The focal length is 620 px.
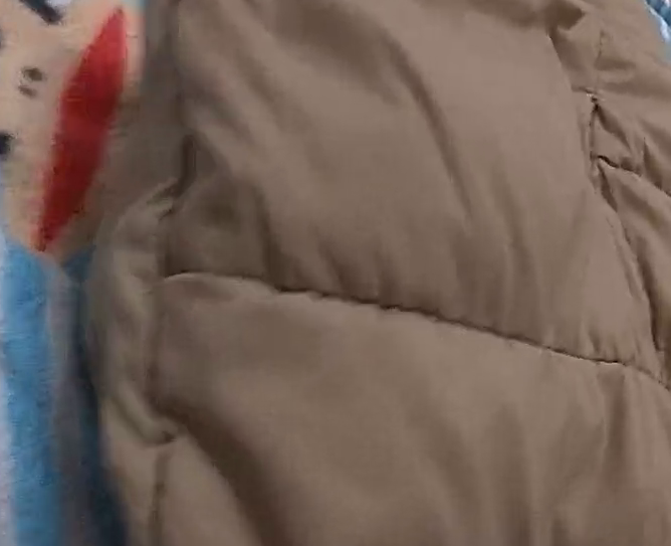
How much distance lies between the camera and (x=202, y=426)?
0.218 ft

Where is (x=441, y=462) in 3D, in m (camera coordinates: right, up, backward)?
(0.013, -0.023, -0.074)

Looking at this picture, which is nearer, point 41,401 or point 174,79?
point 174,79

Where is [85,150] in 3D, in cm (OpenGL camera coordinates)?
(-5.1, 2.8, -12.2)

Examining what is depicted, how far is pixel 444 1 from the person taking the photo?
3.49 inches

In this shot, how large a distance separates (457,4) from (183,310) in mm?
63

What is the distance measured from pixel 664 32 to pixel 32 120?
1.925ft

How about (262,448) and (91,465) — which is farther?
(91,465)

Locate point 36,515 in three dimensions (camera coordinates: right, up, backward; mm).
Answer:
(-53, -41, -95)

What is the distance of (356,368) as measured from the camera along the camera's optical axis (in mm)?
71

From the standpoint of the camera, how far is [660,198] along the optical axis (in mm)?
147

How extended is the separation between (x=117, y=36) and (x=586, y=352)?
122mm

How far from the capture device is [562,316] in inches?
3.79

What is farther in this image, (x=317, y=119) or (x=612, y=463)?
(x=612, y=463)

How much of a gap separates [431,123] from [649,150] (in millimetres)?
104

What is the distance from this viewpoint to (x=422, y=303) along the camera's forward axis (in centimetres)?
7.7

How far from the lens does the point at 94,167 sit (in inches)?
4.82

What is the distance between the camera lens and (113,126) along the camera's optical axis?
128 mm

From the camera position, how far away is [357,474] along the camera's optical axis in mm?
68

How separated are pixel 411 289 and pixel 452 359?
1.1cm
